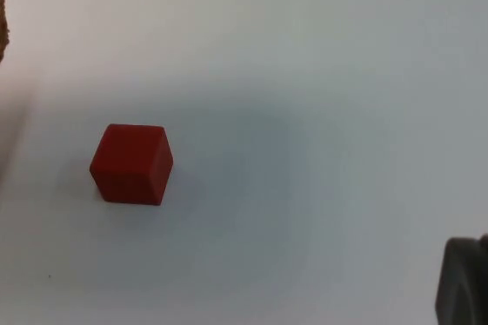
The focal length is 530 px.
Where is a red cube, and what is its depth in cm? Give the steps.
Pixel: (130, 169)
Edge pixels: (92, 161), (172, 166)
Size in the image = √((172 − 92)² + (166 − 161)²) = 80 px
Physical size ≈ 7.0 cm
Depth = focal length × physical size ÷ size in the image = 530 × 7.0 ÷ 80 = 46.4 cm
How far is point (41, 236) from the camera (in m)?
0.442
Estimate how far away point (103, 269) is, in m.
0.420
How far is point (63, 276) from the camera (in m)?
0.417
